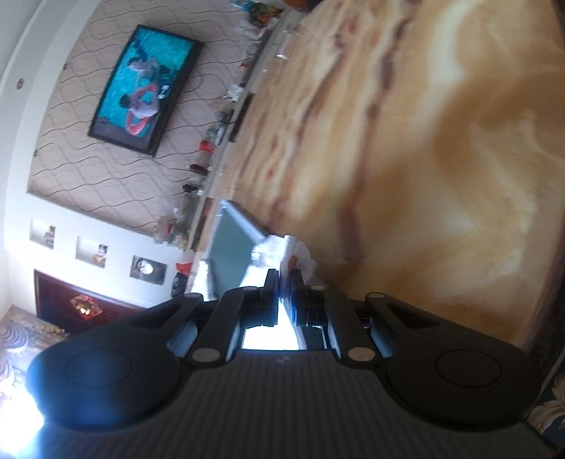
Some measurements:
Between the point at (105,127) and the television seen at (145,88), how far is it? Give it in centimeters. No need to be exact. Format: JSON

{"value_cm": 48}

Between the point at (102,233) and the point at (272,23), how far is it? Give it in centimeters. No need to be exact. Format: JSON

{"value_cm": 242}

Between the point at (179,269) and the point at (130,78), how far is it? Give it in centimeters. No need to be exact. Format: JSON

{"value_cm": 175}

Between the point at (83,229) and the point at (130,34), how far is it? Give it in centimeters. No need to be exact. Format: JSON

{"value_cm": 186}

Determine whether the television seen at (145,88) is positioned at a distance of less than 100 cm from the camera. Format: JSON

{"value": false}

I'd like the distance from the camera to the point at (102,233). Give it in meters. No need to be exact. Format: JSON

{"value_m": 2.02}

